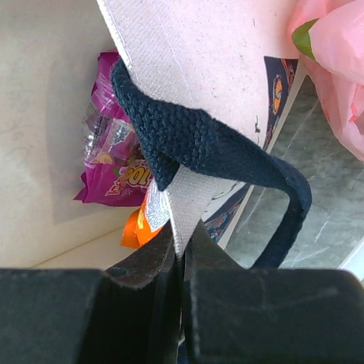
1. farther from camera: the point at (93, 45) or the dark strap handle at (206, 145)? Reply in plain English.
The more distant is the point at (93, 45).
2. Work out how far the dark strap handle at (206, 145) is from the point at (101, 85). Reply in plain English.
Estimated: 207 mm.
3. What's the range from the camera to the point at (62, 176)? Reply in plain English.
That's 312 mm.
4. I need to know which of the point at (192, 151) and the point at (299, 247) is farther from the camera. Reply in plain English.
The more distant is the point at (299, 247).
